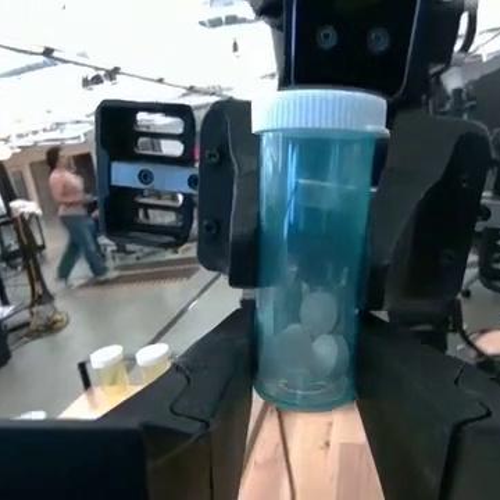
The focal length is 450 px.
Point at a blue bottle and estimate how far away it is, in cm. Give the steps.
Position in the image: (318, 125)
Endpoints: (320, 89), (320, 410)
Span in the image = 410 - 89 = 321 px
Physical span ~ 6.3 cm
Distance from the camera = focal length * physical span / span in the image = 450 * 6.3 / 321 = 8.8 cm
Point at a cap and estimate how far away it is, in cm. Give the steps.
Position in the image: (297, 109)
Endpoints: (251, 110), (386, 113)
Span in the image = sqrt((386 - 251)**2 + (113 - 110)**2) = 135 px
Physical span ~ 2.7 cm
Distance from the camera = focal length * physical span / span in the image = 450 * 2.7 / 135 = 9.0 cm
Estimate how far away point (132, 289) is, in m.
4.47
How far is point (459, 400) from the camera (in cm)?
6.4
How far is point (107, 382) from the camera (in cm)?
37.6
